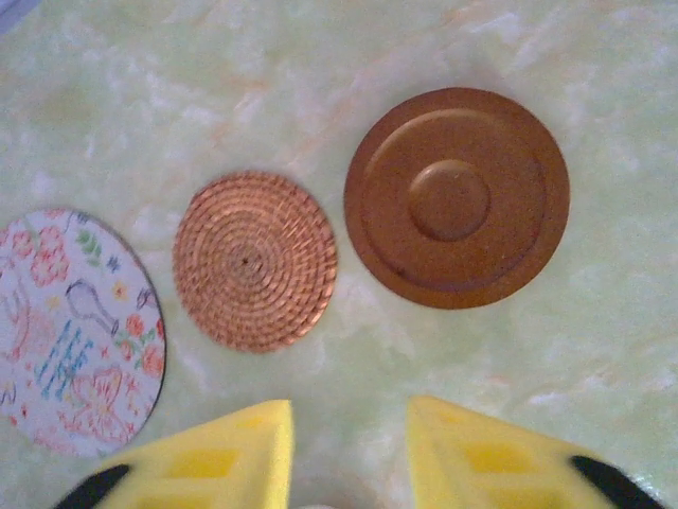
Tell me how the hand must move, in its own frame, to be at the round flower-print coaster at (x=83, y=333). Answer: Left by 18.3 cm, down by 9.8 cm, forward by 16.8 cm.
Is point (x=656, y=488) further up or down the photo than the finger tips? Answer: Down.
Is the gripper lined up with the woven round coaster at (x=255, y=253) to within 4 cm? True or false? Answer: False.
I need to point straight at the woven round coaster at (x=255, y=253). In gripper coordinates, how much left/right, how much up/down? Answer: Left by 5.2 cm, down by 2.9 cm.
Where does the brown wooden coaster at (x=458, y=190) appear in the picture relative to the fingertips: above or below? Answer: Above.
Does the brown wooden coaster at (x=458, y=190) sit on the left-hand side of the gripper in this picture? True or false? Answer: False.
